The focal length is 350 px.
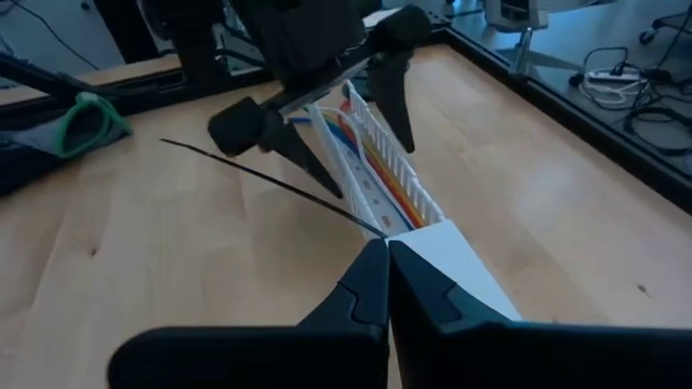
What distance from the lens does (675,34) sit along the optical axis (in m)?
2.210

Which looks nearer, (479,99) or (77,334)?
(77,334)

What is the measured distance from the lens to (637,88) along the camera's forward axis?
71.74 inches

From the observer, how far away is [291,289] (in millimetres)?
270

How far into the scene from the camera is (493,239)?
0.944 ft

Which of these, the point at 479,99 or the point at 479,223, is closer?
the point at 479,223

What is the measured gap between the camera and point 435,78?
0.485 metres

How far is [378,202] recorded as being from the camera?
0.320 meters

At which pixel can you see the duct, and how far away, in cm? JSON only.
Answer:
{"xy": [381, 202], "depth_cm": 32.0}

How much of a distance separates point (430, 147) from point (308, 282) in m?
0.199

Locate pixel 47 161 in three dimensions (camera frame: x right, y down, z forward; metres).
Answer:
(-0.339, -0.039, 0.388)

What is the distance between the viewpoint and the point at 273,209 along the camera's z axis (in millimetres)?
333

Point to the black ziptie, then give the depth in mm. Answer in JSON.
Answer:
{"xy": [283, 185], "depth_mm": 346}

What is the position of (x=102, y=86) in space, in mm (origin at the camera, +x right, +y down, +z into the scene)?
(-338, -149, 472)

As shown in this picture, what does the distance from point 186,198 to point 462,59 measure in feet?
1.383

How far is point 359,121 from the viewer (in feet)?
1.241

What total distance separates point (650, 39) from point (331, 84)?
2.854 m

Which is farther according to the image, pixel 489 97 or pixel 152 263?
pixel 489 97

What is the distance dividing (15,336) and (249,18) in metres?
0.290
